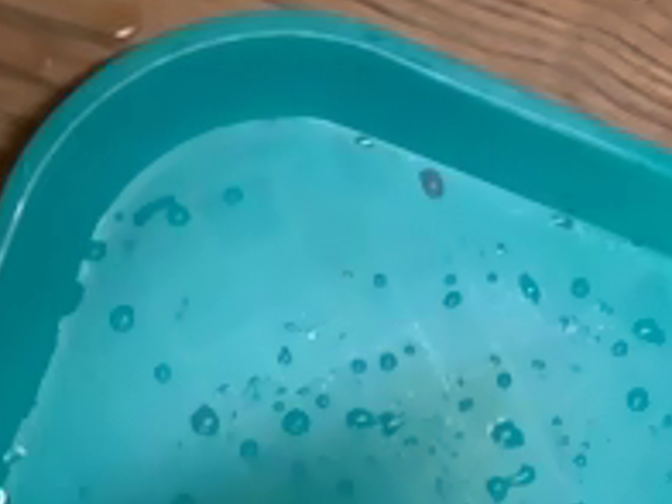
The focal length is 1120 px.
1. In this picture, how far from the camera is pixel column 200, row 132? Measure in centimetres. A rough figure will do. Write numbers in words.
Twenty centimetres.
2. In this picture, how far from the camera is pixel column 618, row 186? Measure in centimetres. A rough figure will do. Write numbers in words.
Twenty-one centimetres.
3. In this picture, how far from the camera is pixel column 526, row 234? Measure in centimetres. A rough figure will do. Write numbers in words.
Twenty-one centimetres.
